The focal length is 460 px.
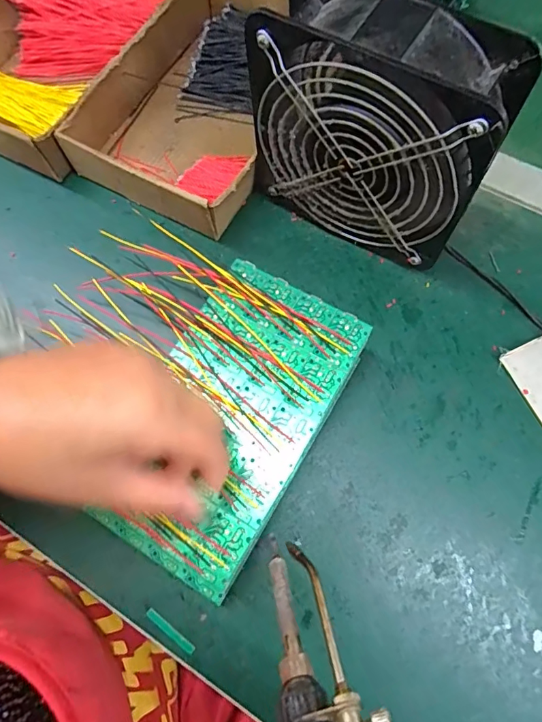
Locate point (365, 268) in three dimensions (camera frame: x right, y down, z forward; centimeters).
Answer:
(7.4, -7.2, 35.5)

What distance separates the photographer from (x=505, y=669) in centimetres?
26.9

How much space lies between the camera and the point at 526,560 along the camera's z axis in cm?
28.6

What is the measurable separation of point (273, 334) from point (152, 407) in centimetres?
12.0

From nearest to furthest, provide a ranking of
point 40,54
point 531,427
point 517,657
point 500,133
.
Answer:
point 500,133, point 517,657, point 531,427, point 40,54

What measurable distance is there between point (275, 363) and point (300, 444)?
0.173 feet

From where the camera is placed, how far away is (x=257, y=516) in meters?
0.26

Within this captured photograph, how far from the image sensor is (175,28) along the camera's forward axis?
415 millimetres

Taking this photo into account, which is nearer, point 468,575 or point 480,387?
point 468,575

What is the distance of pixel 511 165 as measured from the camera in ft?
1.27

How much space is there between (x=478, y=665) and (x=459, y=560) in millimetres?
56

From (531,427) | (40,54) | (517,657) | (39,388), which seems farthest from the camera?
(40,54)

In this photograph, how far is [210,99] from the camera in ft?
1.36

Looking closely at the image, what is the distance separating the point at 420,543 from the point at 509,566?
2.16 inches

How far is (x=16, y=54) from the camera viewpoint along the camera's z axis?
17.05 inches

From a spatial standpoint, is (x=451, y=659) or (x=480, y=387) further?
(x=480, y=387)

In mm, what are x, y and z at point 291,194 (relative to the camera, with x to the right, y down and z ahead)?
(16, -128, 350)

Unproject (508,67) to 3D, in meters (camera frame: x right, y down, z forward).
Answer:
(0.125, -0.155, 0.236)

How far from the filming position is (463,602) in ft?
0.92

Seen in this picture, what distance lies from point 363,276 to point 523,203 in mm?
154

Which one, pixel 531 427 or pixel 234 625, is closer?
pixel 234 625

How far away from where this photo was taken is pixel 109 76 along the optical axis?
376mm

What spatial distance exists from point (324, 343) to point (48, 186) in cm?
28.2
